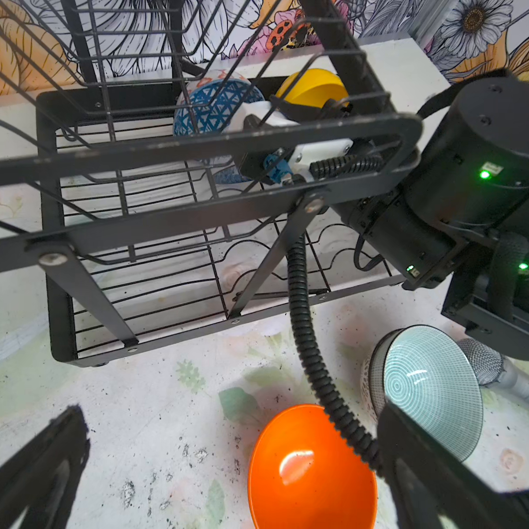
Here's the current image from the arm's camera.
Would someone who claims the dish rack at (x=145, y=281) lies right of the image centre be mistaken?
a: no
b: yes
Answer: b
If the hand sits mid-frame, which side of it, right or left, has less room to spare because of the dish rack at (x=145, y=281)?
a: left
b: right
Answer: a
